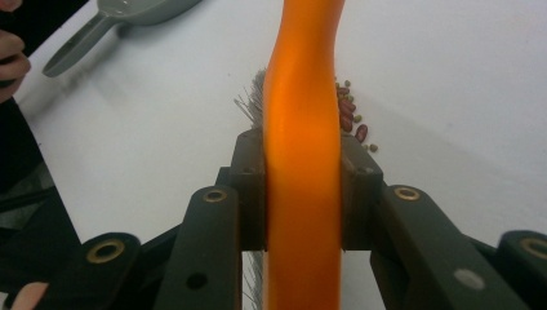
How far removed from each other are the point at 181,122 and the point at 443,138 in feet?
0.73

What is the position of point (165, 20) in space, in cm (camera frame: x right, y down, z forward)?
(-13.8, -17.3, 35.8)

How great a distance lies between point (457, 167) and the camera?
6.90 inches

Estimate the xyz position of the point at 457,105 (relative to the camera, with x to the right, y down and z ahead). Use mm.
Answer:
(126, -34, 191)

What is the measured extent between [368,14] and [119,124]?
27.6cm

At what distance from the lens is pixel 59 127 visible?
34.3 centimetres

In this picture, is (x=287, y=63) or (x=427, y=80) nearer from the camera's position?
(x=287, y=63)

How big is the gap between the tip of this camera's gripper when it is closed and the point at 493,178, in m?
0.13

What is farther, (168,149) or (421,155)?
(168,149)

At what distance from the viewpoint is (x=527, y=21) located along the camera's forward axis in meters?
0.20

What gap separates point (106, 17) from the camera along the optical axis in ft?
1.14

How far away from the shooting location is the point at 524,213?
15.5cm

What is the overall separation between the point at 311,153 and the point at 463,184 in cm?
14.9

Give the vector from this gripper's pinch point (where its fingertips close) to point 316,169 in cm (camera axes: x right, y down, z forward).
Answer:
(0.2, -0.3, -4.2)

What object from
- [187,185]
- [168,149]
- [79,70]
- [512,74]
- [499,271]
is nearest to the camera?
[499,271]

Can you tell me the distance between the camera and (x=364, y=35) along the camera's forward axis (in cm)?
24.2

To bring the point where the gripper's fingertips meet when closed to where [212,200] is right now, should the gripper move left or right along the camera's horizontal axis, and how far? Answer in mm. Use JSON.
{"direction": "left", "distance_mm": 24}

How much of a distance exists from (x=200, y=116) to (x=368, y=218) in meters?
0.22

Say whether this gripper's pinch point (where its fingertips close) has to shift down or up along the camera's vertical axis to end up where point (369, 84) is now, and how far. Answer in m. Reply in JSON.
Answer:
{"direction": "up", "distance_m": 0.062}

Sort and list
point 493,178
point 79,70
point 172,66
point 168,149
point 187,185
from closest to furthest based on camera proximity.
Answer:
point 493,178, point 187,185, point 168,149, point 172,66, point 79,70

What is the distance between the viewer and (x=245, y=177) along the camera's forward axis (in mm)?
74

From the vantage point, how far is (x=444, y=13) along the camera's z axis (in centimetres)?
22.4

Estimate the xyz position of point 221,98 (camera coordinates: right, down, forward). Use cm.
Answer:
(-5.0, -5.4, 26.9)

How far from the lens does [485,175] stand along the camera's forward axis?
0.552 ft

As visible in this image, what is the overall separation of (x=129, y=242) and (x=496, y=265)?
80 millimetres

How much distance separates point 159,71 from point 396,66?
251 millimetres

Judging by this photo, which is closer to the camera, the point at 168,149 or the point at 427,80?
the point at 427,80
